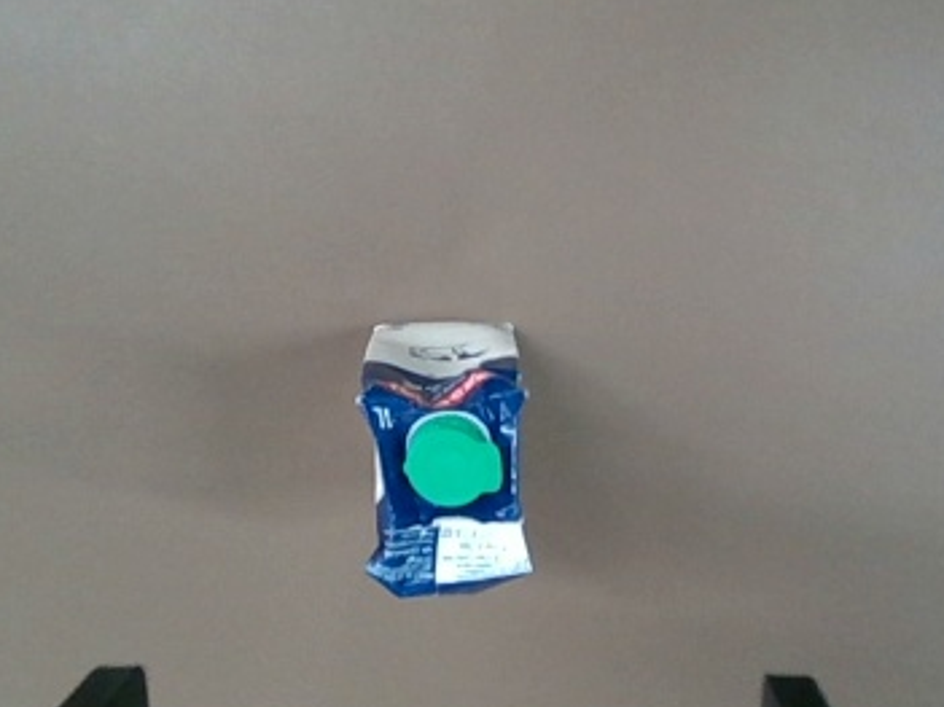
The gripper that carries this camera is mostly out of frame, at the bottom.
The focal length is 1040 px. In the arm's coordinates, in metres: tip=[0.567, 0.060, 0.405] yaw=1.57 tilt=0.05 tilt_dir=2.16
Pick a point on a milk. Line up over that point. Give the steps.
Milk: at (450, 458)
Going straight down, the gripper lands at: (474, 437)
Error right in the image ≈ -0.009 m
Error up in the image ≈ -0.007 m
Image right, in the arm's axes = (cos(yaw), sin(yaw)) = (cos(1.57), sin(1.57)) = (0.001, 1.000)
Image up, in the arm's axes = (-sin(yaw), cos(yaw)) = (-1.000, 0.001)
Move = error right × image right + error up × image up = -0.009 × (0.001, 1.000) + (-0.007) × (-1.000, 0.001) = (0.007, -0.009) m
Goal = tip + move = (0.567, 0.060) + (0.007, -0.009) = (0.574, 0.051) m
Length of the move = √(0.007² + (-0.009)²) = 0.011 m
Lined up already (within 0.02 m)? 0.011 < 0.02, so yes
